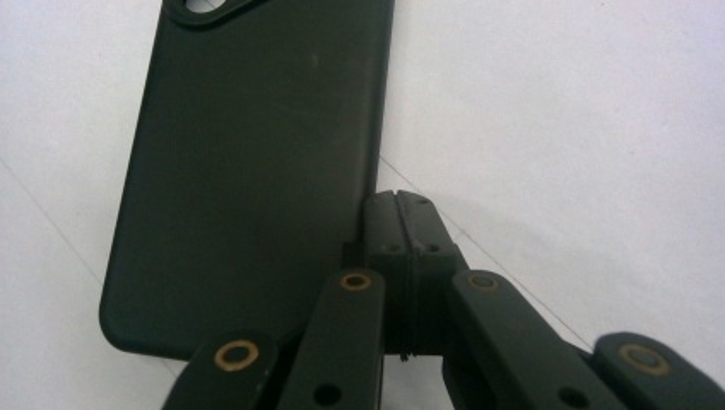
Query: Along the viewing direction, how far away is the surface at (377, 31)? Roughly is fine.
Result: around 0.11 metres
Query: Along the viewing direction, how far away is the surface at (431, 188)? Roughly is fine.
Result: around 0.11 metres
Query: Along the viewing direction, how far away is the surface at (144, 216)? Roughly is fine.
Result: around 0.10 metres
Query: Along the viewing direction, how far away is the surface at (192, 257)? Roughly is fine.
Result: around 0.09 metres
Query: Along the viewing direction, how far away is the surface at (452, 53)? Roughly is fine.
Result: around 0.12 metres
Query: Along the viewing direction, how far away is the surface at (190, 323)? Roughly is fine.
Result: around 0.09 metres
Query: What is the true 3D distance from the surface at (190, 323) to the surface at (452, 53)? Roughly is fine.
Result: around 0.11 metres
